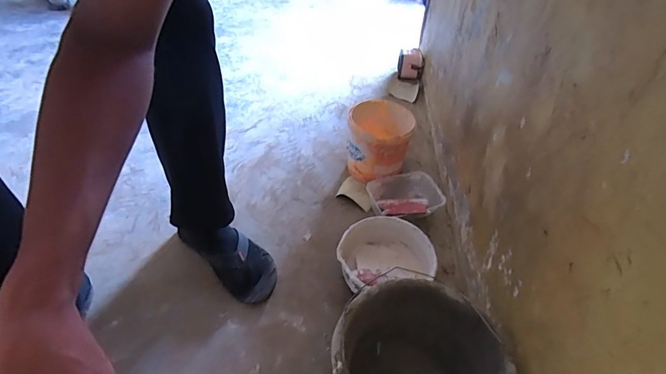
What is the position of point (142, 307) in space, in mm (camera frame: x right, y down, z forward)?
(-357, 227, 713)

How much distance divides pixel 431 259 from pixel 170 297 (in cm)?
51.9

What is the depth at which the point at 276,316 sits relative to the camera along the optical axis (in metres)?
0.719

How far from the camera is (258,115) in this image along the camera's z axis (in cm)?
119.6

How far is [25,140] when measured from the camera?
109.0 cm

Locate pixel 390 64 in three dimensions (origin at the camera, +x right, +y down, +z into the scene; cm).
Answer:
(33.1, -70.3, 222.5)

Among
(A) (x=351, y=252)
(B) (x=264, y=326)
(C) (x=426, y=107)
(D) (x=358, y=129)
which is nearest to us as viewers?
(B) (x=264, y=326)

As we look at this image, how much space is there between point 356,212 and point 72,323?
2.271 feet

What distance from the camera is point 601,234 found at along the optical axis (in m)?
0.405

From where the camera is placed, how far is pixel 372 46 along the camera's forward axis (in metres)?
2.247

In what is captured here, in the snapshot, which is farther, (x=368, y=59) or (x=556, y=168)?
(x=368, y=59)

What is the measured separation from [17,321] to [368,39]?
2.245 meters

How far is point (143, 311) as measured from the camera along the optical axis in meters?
0.707

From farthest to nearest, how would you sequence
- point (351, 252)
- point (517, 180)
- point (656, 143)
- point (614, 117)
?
point (351, 252)
point (517, 180)
point (614, 117)
point (656, 143)

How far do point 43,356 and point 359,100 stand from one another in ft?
3.890

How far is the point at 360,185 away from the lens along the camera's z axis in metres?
0.991

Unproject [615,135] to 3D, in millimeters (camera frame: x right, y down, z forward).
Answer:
(296, -54, 396)

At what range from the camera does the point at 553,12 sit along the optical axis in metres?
0.534

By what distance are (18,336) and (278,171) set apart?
0.784 m

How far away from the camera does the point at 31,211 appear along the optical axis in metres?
0.304

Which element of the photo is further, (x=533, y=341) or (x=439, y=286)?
(x=439, y=286)

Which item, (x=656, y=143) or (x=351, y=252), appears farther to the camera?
(x=351, y=252)

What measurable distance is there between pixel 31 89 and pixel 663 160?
1.600 m
